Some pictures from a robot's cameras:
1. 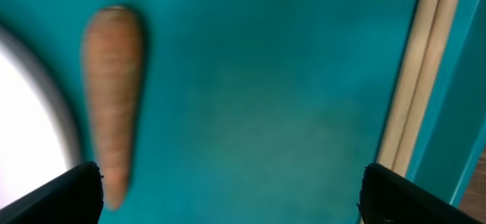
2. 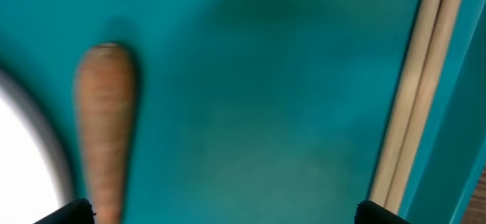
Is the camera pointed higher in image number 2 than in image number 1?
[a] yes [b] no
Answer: a
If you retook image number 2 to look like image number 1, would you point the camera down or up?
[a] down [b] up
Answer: a
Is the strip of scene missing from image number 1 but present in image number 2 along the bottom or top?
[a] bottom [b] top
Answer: b
